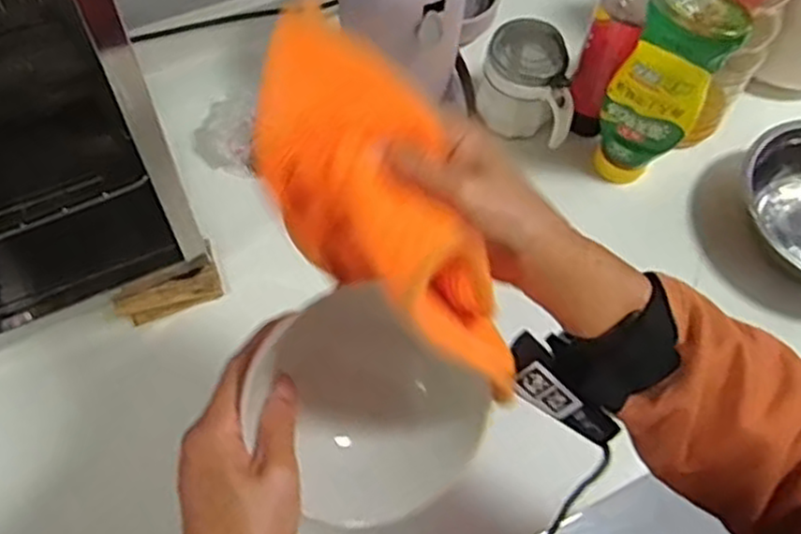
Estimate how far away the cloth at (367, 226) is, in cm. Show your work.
Edges: (287, 8), (500, 402)
True size ≈ 21.9 cm
Apparent size = √((500 − 287)² + (402 − 8)²) = 448 px
Focal length ≈ 730 px
Depth = focal length × true size / apparent size = 730 × 21.9 / 448 = 35.7 cm
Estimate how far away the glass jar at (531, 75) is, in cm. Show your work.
Edges: (525, 17), (525, 140)
True size ≈ 12.4 cm
Apparent size = 140 − 17 = 123 px
Depth = focal length × true size / apparent size = 730 × 12.4 / 123 = 73.6 cm
